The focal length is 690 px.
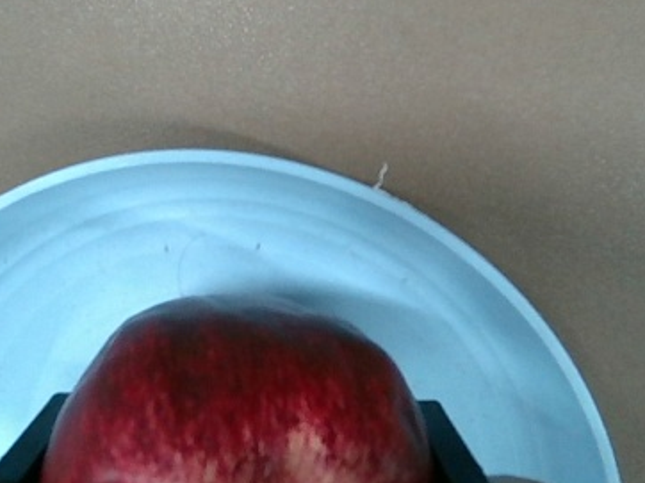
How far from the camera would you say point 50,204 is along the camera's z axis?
16.3cm

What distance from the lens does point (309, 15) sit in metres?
0.169

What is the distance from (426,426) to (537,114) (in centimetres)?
8.2

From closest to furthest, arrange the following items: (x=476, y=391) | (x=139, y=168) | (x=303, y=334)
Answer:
(x=303, y=334), (x=139, y=168), (x=476, y=391)

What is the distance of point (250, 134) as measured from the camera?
0.577ft

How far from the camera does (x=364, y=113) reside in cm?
17.3

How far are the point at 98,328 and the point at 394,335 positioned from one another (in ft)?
0.253

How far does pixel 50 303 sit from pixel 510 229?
0.120 meters

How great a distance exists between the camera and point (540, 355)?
16.9 centimetres

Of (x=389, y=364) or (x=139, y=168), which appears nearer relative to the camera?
(x=389, y=364)

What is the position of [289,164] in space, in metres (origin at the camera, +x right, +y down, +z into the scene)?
(-0.008, -0.018, 0.156)

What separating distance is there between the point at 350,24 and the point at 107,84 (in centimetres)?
6.4

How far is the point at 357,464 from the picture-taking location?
10.9 centimetres

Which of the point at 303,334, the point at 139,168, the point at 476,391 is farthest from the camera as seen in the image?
the point at 476,391

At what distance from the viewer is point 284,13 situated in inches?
6.65

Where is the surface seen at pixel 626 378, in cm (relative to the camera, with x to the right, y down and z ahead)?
(7.9, 3.5, 18.6)

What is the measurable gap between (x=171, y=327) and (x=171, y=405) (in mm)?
18

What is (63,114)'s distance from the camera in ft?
0.581

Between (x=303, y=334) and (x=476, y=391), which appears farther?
(x=476, y=391)

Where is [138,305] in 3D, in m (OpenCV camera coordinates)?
(-0.048, 0.016, 0.179)

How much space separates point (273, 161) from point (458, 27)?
0.058m

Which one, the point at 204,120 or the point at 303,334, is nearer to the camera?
the point at 303,334

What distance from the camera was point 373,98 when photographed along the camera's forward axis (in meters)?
0.173
